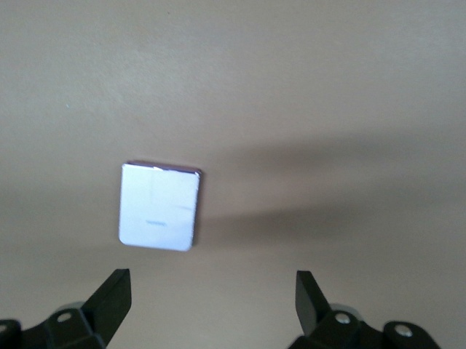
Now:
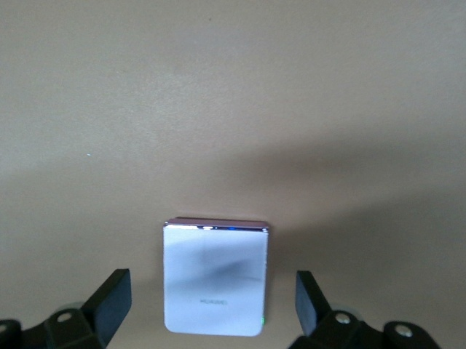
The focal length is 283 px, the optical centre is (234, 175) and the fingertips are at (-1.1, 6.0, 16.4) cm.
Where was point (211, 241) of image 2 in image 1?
[158, 178]
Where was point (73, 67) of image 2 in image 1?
[59, 35]
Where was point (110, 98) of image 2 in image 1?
[87, 63]
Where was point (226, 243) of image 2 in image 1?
[168, 181]
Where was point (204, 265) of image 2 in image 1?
[151, 195]
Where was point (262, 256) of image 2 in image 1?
[194, 192]
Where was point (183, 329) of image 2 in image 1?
[132, 242]
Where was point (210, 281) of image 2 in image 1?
[154, 208]
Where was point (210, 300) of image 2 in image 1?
[154, 222]
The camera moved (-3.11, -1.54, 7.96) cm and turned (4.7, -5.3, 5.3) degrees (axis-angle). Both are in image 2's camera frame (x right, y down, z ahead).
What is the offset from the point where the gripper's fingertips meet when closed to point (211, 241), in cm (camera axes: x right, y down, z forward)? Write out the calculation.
Same point in image 1: (158, 178)
Lens distortion: small
Corrected for the turn = (158, 178) rotated by (-4.7, 5.3, -5.3) degrees = (187, 207)
Shift in y = 207 - 241 = -34 px
Pixels from centre = 207 - 175 = 32 px
Depth = (focal length * move down - pixels from centre * move ahead) / shift = (283 * (-1.54) - 32 * 7.96) / (-34) = (-435.82 - 254.72) / (-34) = -690.54 / (-34) = 20.3 cm
Right of the camera = (x - centre x) * depth / focal length = (211 - 234) * 20.3 / 283 = -1.6 cm
Down from the camera = (y - centre y) * depth / focal length = (241 - 175) * 20.3 / 283 = 4.7 cm
Offset = (right, down, depth) - fingertips = (-1.6, 4.7, 20.3) - (-1.1, 6.0, 16.4) = (-0.5, -1.3, 3.9) cm
Between the fingers? no
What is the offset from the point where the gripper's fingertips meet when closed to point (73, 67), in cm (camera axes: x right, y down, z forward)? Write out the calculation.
Same point in image 1: (59, 35)
Lens distortion: small, but there's too little parallax to triangulate reliably
Depth ~ 20.4 cm
Right of the camera ~ -11.8 cm
Down from the camera ~ -7.9 cm
Offset = (right, down, depth) - fingertips = (-11.8, -7.9, 20.4) - (-1.1, 6.0, 16.4) = (-10.7, -13.9, 4.0) cm
Between the fingers? no
